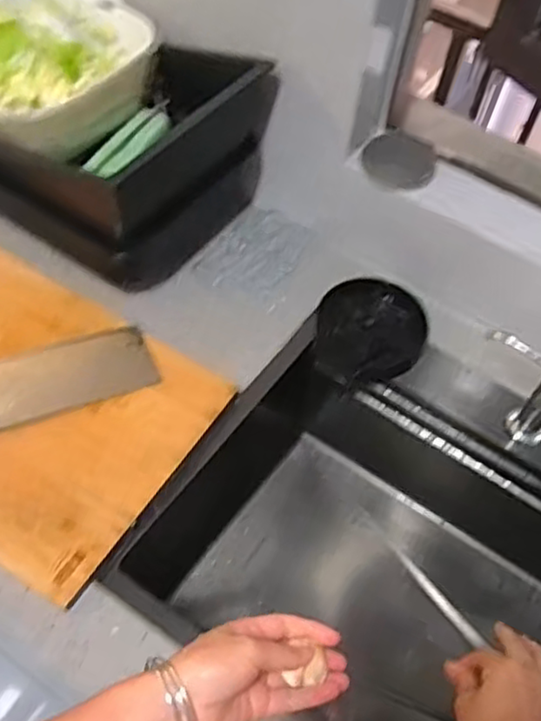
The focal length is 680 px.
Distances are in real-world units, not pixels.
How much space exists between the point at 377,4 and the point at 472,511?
2.659 ft

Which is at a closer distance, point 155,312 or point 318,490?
point 155,312

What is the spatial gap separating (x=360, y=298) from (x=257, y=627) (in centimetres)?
44.0

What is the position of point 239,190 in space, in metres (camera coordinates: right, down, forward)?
(-0.039, -0.200, 0.869)

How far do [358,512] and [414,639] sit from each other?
0.574 feet

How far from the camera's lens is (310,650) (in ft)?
1.517

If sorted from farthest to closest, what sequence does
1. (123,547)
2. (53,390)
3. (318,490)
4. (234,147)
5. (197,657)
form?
(318,490)
(234,147)
(53,390)
(123,547)
(197,657)

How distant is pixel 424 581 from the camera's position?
2.793 ft

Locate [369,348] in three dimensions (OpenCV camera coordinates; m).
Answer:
(0.108, -0.010, 0.766)

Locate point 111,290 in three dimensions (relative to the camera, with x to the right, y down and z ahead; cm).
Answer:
(-18.1, -7.6, 79.1)

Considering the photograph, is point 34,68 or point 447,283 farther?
point 447,283

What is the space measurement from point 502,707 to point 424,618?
0.367 meters

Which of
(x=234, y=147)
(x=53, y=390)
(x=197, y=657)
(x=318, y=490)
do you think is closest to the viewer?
(x=197, y=657)

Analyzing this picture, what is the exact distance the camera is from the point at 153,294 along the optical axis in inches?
31.82

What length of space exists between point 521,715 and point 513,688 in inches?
0.82

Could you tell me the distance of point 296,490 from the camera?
34.89 inches

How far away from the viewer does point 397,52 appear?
2.466 ft

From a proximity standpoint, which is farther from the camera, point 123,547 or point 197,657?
point 123,547

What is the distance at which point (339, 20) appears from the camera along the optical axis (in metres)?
0.696

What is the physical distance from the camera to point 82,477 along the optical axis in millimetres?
648

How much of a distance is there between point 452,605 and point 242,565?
10.68 inches

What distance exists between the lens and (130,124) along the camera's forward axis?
78.2 centimetres

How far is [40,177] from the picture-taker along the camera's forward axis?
710 millimetres
